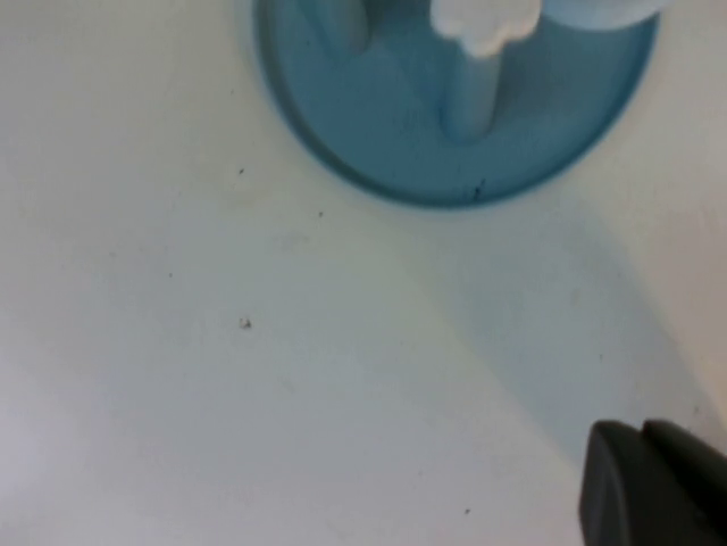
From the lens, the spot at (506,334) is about 33.5 cm away.
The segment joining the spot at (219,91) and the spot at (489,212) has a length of 14.6 cm.
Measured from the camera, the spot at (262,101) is 34.3 cm away.
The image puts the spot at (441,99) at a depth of 33.6 cm.
